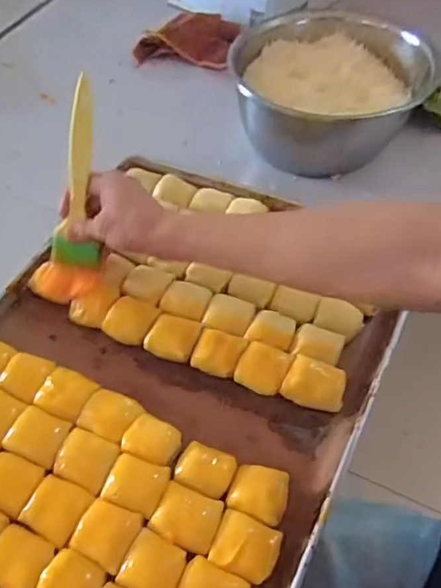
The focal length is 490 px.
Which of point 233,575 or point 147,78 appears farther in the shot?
point 147,78

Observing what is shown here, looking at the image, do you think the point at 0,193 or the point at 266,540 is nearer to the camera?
the point at 266,540

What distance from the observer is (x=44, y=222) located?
0.679 meters

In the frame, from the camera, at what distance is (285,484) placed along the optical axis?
0.416 metres

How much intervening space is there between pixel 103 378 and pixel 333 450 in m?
0.239

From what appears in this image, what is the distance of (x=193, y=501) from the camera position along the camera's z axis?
39.8 centimetres

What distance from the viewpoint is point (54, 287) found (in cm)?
52.9

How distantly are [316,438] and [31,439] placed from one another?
268 mm

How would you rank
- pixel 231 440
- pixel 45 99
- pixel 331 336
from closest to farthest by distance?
pixel 231 440 → pixel 331 336 → pixel 45 99

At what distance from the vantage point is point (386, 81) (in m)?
0.769

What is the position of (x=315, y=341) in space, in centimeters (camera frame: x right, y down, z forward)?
(9.3, 5.2, 51.6)

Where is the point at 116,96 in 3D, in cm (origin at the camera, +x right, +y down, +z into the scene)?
(-16.9, -30.0, 84.1)

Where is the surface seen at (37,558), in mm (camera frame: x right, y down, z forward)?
(-148, 216, 356)

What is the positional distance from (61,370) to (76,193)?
0.179 m

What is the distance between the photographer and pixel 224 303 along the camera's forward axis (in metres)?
0.548

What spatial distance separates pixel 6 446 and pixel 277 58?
62.6 centimetres

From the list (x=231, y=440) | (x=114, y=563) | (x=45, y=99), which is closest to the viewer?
(x=114, y=563)

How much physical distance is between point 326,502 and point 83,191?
37.3 cm

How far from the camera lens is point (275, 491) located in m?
0.407

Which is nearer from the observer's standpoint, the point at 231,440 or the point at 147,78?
the point at 231,440

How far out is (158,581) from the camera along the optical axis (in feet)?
1.155

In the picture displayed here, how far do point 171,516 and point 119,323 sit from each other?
220mm

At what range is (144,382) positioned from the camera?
0.500 m
